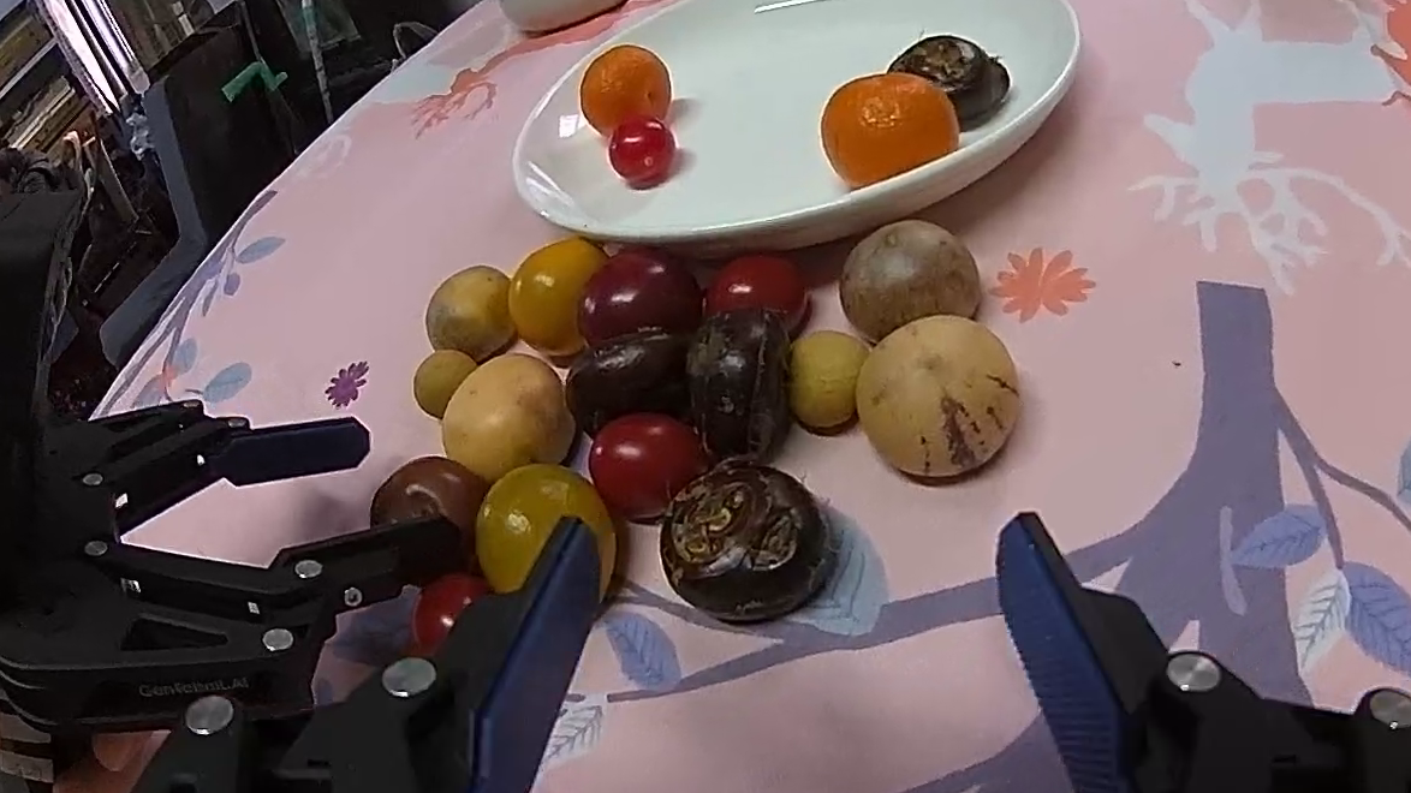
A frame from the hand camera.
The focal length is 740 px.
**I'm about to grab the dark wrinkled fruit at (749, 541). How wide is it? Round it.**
4 cm

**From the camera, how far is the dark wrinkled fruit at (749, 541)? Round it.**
17 cm

